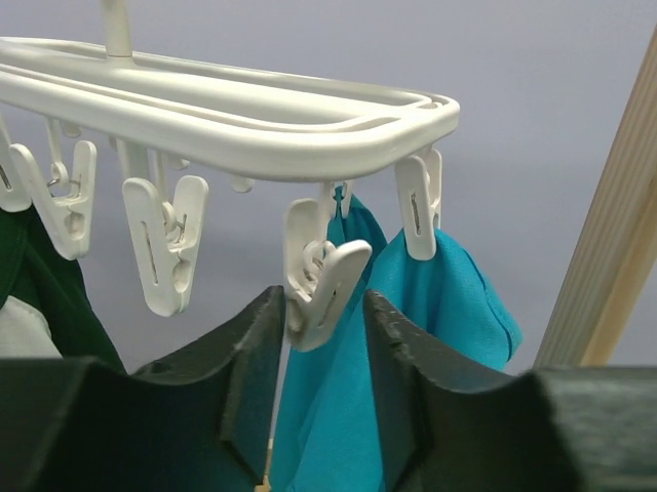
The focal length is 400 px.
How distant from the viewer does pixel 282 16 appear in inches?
15.52

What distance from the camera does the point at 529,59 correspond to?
37.9 cm

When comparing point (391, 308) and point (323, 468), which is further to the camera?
point (323, 468)

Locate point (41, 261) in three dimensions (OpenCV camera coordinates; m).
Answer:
(-0.174, 0.007, 0.239)

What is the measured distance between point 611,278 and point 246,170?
0.200 m

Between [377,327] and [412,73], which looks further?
[412,73]

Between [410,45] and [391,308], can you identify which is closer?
[391,308]

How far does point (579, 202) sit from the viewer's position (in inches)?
16.45

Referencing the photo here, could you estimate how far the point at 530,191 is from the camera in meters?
0.417

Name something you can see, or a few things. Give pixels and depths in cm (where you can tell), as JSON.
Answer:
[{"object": "dark green cloth", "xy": [41, 277], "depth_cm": 24.1}, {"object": "plain teal cloth", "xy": [441, 297], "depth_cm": 20.6}, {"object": "white plastic rectangular drying hanger", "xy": [257, 144]}]

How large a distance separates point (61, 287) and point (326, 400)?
187mm

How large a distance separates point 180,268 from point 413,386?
125 millimetres

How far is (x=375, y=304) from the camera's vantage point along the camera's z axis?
0.127 meters

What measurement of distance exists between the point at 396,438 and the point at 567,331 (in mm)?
199

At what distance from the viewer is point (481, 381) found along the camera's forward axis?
0.222 ft

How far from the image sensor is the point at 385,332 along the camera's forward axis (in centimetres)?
10.3

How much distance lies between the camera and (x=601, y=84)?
380mm

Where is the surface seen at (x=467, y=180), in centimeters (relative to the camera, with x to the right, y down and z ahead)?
(14.5, -7.3, 42.1)
